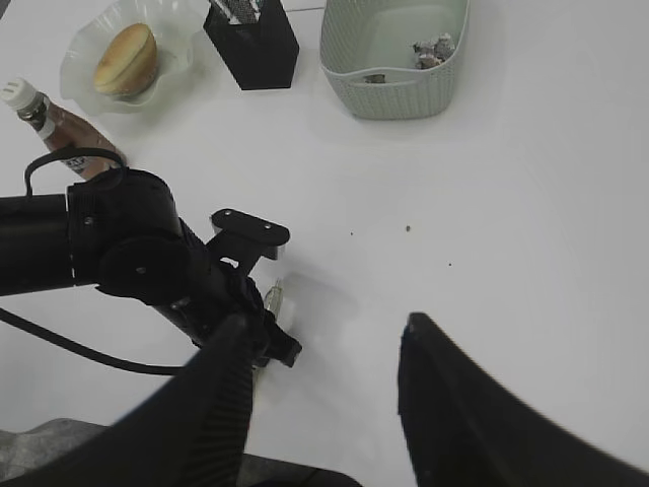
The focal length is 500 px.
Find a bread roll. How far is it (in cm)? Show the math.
Pixel: (127, 66)
Edge pixels: (125, 28), (125, 94)
Apparent size = 94 - 28 = 66 px
Actual size ~ 9.2 cm
Depth = focal length * actual size / apparent size = 500 * 9.2 / 66 = 69.7 cm
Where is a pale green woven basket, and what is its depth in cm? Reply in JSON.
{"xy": [370, 36], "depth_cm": 65.1}
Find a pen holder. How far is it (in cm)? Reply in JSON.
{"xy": [258, 51], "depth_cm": 60.0}
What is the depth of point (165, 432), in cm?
7.2
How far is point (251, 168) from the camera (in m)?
0.612
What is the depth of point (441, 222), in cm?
51.4
